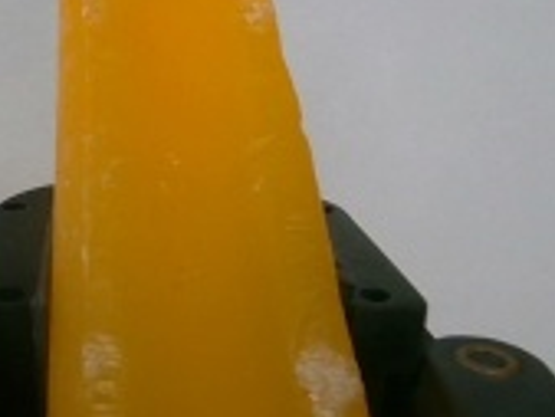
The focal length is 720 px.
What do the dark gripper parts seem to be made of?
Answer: Probably black plastic
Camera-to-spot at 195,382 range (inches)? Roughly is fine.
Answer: 3
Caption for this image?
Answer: Glossy orange bar between dark gripper parts
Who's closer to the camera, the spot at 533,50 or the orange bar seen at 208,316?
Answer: orange bar seen at 208,316
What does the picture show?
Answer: A long, shiny yellow-orange object with whitish scuffs rises between dark gripper parts against a plain pale grey background.
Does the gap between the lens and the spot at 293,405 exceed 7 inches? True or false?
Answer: false
